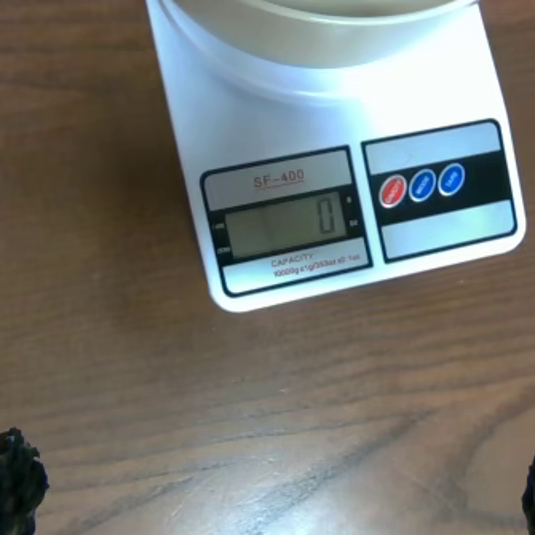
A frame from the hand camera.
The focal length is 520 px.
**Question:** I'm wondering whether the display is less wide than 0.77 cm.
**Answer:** No.

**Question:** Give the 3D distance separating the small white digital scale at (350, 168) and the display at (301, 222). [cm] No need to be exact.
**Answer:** 3 cm.

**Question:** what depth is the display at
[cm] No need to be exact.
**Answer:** 23 cm.

